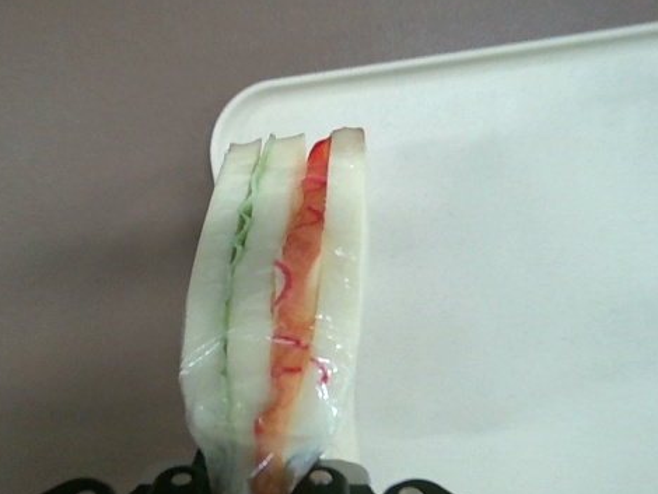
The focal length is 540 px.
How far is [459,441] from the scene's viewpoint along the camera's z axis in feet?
0.95

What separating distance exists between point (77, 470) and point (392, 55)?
0.29 metres

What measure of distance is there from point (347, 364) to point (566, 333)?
0.19 meters

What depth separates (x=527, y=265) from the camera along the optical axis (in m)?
0.27

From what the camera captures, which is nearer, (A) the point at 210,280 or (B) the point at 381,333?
(A) the point at 210,280

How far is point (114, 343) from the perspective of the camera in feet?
0.96

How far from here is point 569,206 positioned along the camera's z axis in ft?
0.87

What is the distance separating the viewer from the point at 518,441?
0.29m

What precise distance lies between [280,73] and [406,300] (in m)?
0.13

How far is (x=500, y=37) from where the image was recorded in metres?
0.25

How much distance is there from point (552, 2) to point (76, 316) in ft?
0.93

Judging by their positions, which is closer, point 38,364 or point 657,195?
point 657,195

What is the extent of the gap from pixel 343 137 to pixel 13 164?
196mm

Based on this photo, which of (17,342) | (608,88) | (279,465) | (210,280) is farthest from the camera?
(17,342)

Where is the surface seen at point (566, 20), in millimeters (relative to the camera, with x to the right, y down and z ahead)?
(107, -102, 251)

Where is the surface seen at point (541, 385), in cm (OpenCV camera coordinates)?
(10.9, 7.2, 28.2)

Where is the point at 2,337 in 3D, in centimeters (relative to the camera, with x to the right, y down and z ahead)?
(-18.4, 5.1, 29.5)

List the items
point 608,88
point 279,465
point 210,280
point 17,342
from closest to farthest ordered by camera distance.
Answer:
point 279,465
point 210,280
point 608,88
point 17,342

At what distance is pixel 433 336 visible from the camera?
0.919 feet

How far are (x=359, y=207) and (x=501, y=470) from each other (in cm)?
20.8

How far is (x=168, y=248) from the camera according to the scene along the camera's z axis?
280 mm

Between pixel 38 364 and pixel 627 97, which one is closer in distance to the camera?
pixel 627 97

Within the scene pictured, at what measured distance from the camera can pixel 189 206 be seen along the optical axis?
0.904 ft
